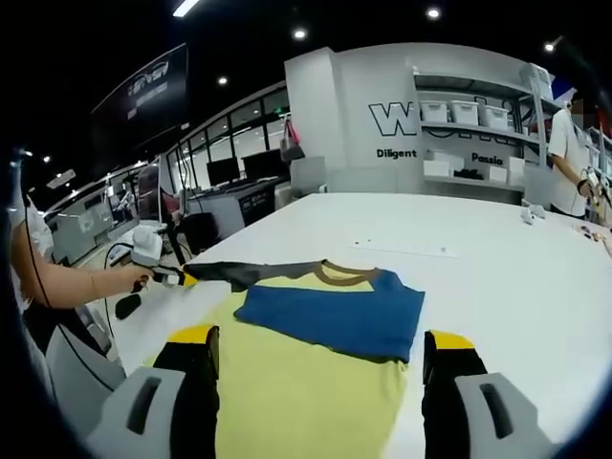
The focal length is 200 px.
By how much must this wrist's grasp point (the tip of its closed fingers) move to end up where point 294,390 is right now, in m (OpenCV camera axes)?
(-0.040, 0.126, 0.064)

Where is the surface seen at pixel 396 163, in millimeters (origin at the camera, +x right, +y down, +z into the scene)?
(1014, -975, 2334)

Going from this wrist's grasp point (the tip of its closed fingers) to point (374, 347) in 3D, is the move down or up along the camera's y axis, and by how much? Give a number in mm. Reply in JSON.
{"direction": "down", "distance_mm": 86}

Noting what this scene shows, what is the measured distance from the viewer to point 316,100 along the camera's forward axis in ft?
7.101

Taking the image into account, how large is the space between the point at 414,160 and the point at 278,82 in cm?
271.1

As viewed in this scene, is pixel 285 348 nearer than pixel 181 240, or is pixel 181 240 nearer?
pixel 285 348

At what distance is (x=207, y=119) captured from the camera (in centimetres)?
375.0

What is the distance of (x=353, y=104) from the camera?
2204 millimetres

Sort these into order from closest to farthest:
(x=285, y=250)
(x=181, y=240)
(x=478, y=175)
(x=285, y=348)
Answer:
(x=285, y=348), (x=285, y=250), (x=478, y=175), (x=181, y=240)

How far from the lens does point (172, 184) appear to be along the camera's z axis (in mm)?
5029

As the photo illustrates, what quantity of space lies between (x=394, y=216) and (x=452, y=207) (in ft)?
0.980

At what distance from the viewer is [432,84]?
1.485m

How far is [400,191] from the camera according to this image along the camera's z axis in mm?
2451

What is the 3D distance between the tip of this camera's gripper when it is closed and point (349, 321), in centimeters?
17.3

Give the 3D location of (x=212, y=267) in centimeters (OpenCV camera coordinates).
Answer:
(-27.8, 7.3, 48.1)

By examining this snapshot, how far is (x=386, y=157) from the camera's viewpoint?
2.354 metres

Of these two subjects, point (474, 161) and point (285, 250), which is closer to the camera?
point (285, 250)

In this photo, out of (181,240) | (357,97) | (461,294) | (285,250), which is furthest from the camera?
(181,240)

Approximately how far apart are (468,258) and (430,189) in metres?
2.110

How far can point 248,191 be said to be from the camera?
2169mm

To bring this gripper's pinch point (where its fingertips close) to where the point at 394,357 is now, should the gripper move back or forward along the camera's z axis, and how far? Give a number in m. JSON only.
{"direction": "forward", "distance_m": 0.078}

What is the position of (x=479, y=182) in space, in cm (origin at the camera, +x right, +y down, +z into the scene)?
(156.2, -55.5, 142.6)

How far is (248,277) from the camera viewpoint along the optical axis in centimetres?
42.0

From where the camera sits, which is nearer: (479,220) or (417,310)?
(417,310)

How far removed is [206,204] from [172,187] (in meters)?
4.368

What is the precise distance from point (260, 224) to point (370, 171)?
71.0cm

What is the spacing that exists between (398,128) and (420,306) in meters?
2.531
